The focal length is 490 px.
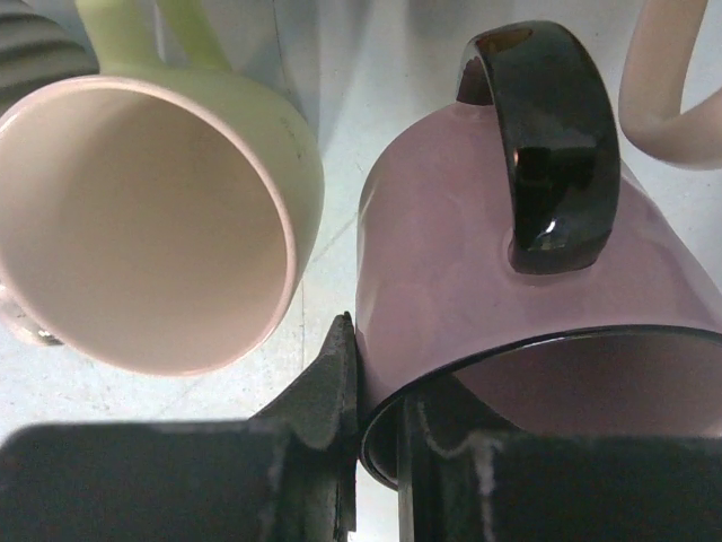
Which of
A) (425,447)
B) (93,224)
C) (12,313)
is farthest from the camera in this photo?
(12,313)

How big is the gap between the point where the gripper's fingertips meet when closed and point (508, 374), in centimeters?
4.7

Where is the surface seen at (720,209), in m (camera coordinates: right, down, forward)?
(0.162, -0.028, 0.209)

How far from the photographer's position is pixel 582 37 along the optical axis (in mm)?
185

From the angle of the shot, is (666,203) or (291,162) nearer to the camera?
(291,162)

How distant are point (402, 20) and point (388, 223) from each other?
0.365 ft

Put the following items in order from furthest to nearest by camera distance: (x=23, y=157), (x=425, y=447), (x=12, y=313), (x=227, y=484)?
1. (x=12, y=313)
2. (x=23, y=157)
3. (x=425, y=447)
4. (x=227, y=484)

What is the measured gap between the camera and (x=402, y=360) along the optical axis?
94 millimetres

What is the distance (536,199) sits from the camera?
0.251 ft

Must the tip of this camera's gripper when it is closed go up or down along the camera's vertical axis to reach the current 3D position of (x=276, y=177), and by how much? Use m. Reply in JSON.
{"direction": "up", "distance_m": 0.040}

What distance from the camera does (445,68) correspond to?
0.194 metres

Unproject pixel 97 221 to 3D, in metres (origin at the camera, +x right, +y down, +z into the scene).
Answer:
(-0.081, -0.015, 0.154)

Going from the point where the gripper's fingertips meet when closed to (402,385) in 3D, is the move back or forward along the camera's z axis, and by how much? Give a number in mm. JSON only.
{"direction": "back", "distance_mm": 58}

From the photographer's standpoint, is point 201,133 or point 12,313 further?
point 201,133

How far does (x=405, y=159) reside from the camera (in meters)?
0.129

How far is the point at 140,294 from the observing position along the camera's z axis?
0.156 meters

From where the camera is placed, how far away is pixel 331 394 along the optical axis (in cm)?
8.9

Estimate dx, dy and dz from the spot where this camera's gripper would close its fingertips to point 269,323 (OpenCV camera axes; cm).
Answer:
(-3.1, -0.3, -1.8)

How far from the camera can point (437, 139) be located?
12.4cm

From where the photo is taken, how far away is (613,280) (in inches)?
3.40

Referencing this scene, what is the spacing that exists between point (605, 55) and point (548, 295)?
149 millimetres

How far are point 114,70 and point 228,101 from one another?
0.085 feet

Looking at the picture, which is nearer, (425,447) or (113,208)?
(425,447)

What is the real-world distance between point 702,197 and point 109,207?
0.237 meters

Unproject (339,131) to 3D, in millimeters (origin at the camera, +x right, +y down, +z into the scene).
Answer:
(-9, -59, 209)

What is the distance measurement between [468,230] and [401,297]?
1.9 centimetres

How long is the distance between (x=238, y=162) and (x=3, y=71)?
3.35 inches
